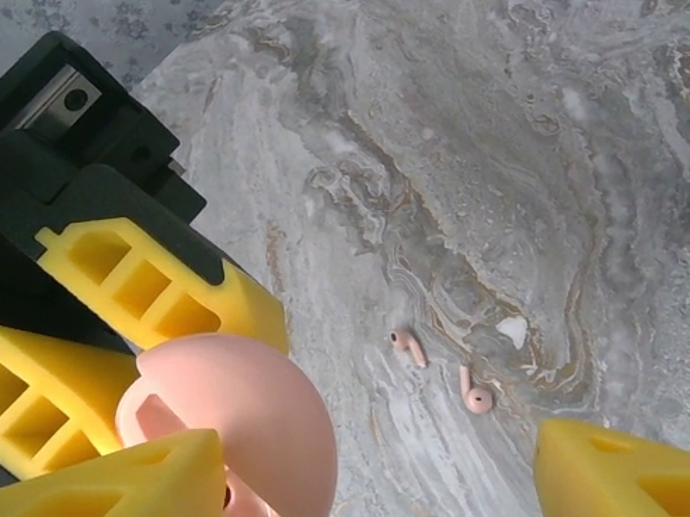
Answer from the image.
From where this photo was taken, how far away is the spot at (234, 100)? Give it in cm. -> 56.0
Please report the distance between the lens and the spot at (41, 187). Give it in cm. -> 12.7
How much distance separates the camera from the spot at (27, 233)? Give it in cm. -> 12.6
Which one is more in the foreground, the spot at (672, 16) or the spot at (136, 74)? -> spot at (672, 16)
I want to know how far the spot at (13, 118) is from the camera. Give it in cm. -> 14.2
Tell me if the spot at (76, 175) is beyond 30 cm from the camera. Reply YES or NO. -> NO
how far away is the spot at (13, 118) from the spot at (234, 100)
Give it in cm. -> 43.8
